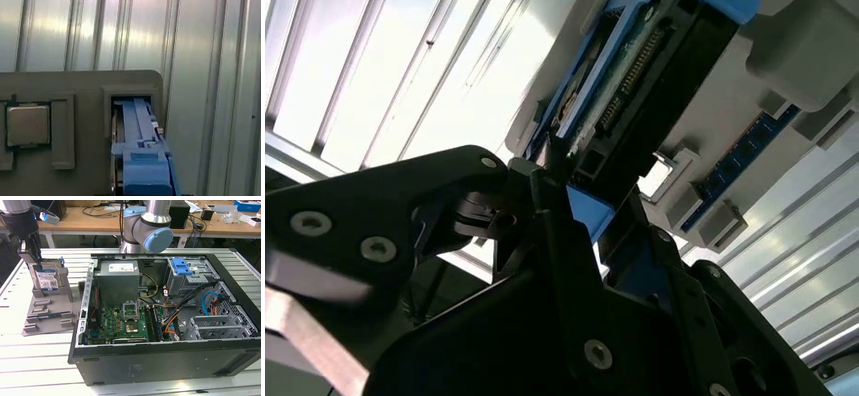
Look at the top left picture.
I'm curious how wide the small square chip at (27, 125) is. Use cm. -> 3.3
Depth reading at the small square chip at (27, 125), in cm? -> 27.7
